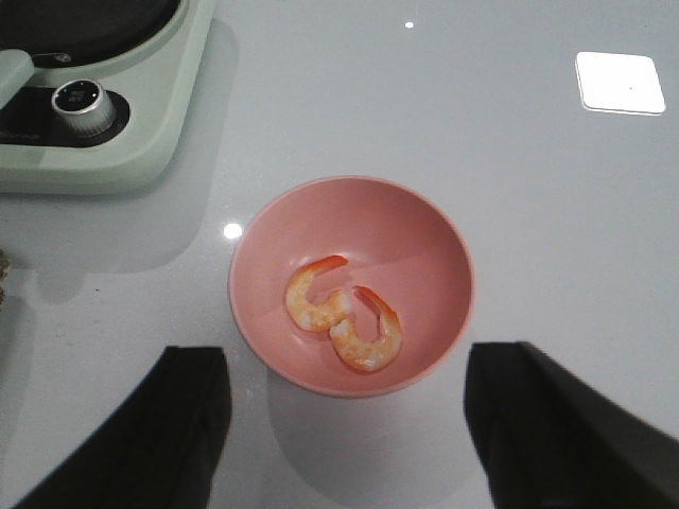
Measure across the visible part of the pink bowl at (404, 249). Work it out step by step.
Actual size ≈ 13.3 cm
Edge pixels: (229, 286), (472, 286)
Apparent size = 472 - 229 = 243 px
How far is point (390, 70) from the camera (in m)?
0.454
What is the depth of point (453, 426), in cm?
30.4
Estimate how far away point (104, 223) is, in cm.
37.5
